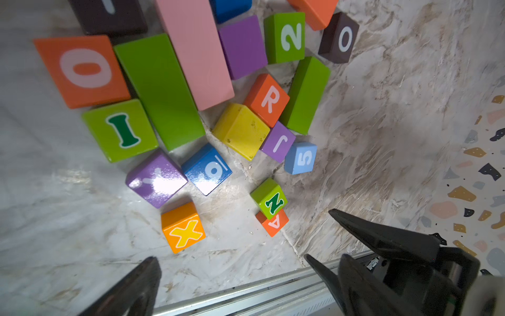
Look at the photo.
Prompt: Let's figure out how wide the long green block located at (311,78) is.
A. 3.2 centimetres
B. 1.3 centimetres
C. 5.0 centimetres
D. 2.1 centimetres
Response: A.

